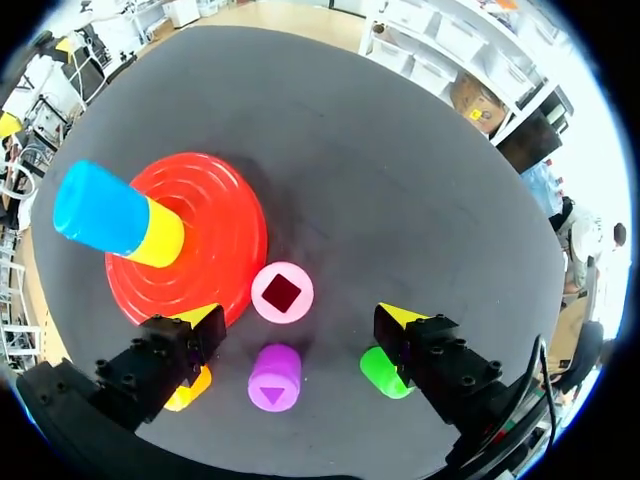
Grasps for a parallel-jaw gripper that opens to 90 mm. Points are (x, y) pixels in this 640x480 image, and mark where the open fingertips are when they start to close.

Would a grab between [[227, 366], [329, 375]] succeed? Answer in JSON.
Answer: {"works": true}

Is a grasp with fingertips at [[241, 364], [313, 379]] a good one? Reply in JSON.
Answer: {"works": true}

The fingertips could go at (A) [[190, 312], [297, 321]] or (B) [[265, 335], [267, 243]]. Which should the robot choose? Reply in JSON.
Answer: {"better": "B", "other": "finger_hits_object"}

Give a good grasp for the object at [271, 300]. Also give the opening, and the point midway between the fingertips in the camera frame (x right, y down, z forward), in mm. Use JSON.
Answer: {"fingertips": [[261, 257], [309, 323]], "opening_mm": 57, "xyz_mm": [-15, 40, 142]}

